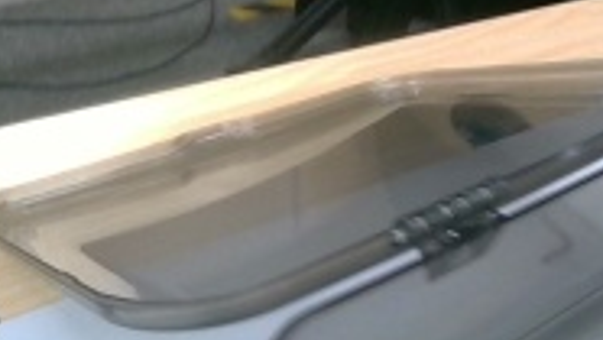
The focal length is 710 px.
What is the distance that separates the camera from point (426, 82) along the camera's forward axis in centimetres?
39.3

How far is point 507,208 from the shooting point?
0.470 ft

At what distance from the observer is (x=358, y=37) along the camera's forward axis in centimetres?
149.6

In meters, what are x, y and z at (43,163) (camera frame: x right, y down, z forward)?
(-0.105, -0.003, 0.277)

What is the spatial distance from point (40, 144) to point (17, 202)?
3.6cm

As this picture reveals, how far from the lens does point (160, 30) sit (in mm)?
1466

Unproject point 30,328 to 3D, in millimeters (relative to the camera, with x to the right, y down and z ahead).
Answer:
(-80, 47, 201)

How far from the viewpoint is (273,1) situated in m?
1.656

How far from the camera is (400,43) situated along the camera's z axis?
421 mm

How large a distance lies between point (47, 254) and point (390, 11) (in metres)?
1.289

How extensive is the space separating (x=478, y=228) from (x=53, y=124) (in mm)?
214

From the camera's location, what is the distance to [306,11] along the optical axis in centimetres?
140.3

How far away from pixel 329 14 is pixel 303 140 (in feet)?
3.643

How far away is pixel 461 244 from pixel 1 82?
1245 mm

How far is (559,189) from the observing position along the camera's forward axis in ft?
0.523

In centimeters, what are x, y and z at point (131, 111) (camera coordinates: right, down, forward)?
(-7.8, -2.7, 31.5)

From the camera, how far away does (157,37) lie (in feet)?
4.758
